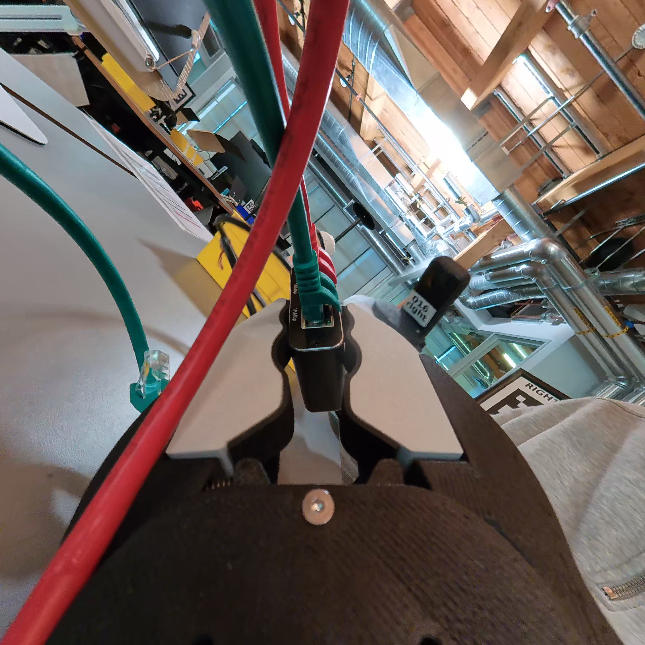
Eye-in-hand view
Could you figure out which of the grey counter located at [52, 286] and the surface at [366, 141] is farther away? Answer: The surface at [366, 141] lies farther out.
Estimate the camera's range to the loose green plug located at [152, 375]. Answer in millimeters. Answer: About 125mm from the camera.
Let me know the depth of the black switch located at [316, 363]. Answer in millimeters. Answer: Estimated at 106mm.
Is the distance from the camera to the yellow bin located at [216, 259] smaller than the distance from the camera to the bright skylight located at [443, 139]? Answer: Yes
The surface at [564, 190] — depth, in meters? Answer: Maybe 2.403m.
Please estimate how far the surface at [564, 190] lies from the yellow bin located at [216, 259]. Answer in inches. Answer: Around 126.9in, point to point.
